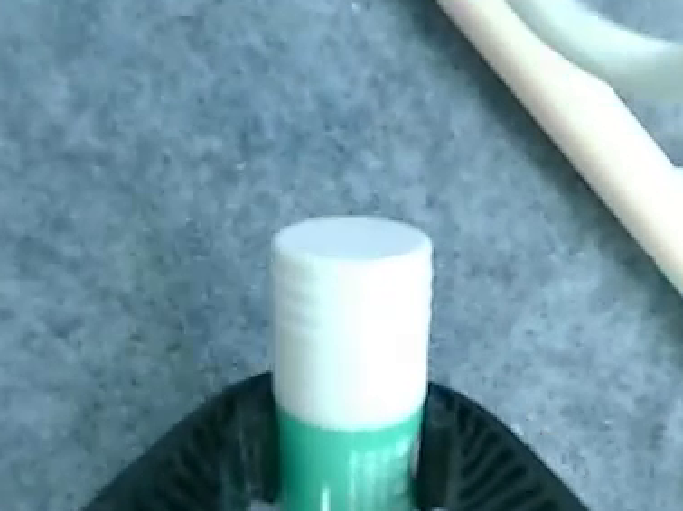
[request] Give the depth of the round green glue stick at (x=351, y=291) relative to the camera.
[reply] 10.4 cm
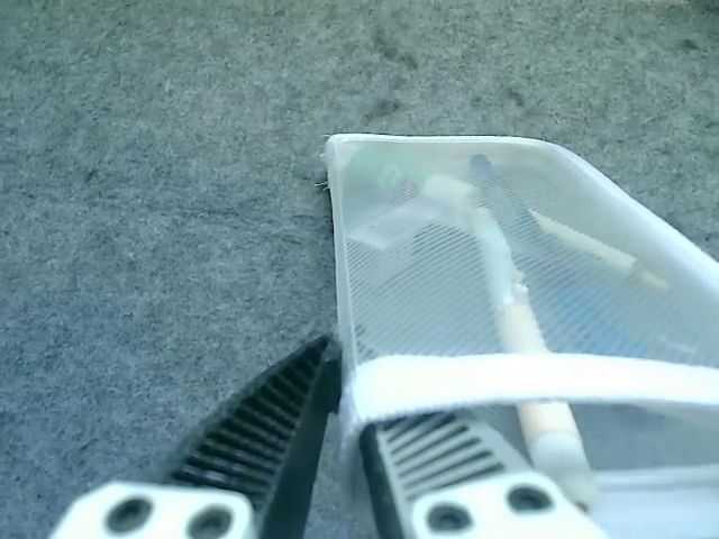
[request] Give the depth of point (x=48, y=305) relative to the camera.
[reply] 27.7 cm
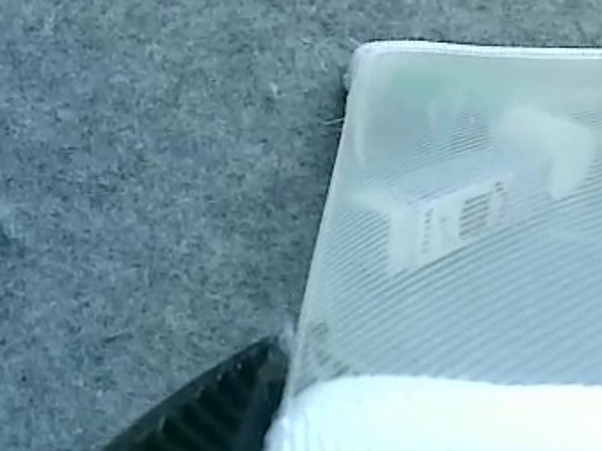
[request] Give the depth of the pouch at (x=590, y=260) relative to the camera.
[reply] 24.4 cm
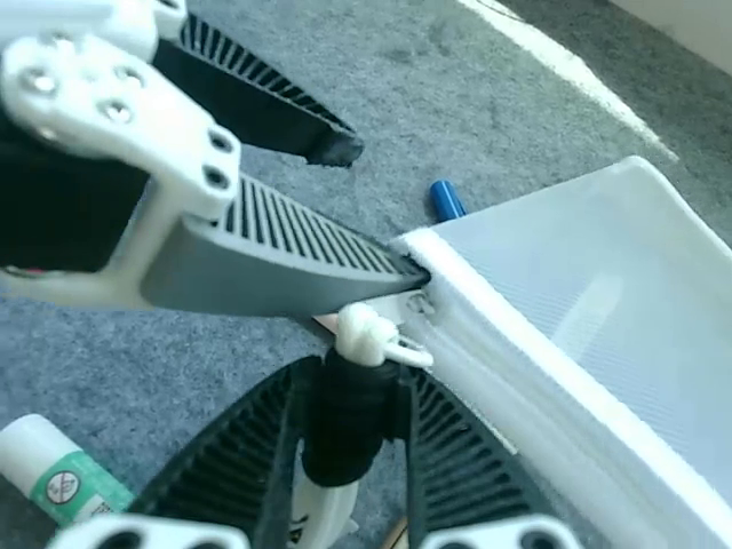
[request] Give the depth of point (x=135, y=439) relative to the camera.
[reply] 18.7 cm
